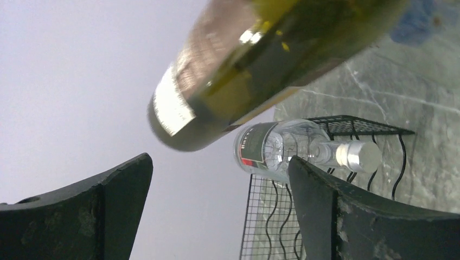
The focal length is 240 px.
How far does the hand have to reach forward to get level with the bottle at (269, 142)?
0.114 m

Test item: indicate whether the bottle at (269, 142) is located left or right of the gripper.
right

